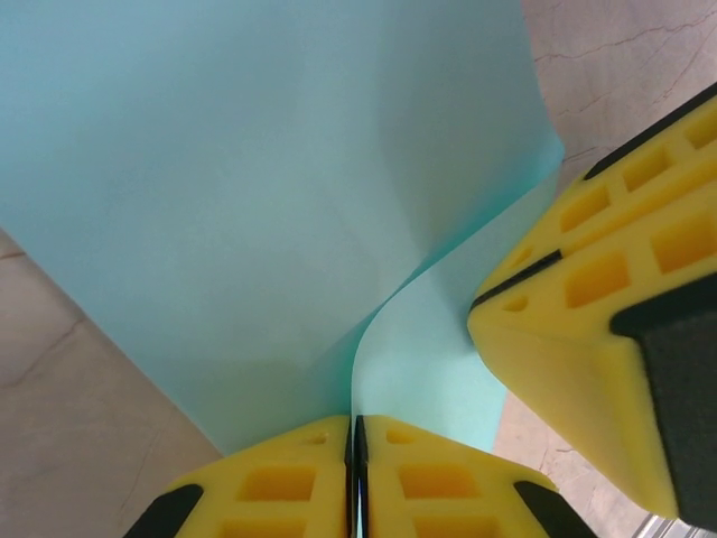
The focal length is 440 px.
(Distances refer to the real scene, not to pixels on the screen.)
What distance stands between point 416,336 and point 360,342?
0.50 inches

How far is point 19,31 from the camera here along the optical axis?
5.4 cm

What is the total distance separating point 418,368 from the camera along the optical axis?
3.76 inches

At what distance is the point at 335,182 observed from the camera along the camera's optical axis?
7.8 centimetres

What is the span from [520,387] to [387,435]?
0.087 ft

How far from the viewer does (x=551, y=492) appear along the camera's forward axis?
6.0cm

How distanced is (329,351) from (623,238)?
0.054 metres

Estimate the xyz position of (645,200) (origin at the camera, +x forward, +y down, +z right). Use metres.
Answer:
(0.069, -0.011, 0.046)

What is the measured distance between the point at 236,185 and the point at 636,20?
10.6cm

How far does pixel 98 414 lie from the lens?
0.224ft

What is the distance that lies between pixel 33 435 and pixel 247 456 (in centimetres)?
3.2

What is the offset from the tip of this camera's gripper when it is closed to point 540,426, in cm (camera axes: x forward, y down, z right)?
(3.5, 1.0, 5.4)

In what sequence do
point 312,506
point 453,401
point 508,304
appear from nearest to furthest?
point 312,506
point 508,304
point 453,401

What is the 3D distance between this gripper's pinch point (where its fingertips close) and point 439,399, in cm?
2.2

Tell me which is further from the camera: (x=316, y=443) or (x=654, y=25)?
(x=654, y=25)

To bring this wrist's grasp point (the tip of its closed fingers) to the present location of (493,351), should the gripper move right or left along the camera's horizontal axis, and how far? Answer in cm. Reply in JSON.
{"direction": "right", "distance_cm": 2.6}

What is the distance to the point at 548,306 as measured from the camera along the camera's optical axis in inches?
2.68

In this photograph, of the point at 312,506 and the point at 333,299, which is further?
the point at 333,299

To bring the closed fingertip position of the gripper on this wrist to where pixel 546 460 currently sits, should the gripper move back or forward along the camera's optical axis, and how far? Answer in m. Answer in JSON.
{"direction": "forward", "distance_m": 0.040}

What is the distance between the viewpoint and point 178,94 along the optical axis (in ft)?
0.208

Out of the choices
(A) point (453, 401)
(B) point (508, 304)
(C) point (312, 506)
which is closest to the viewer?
(C) point (312, 506)

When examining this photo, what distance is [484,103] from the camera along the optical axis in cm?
9.0

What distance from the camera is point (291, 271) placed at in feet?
0.257

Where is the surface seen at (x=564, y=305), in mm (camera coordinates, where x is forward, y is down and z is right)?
(65, 5, 32)

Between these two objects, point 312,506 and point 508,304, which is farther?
point 508,304

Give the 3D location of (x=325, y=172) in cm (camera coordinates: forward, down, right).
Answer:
(7.7, -1.7, -0.5)

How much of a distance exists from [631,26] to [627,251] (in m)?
0.077
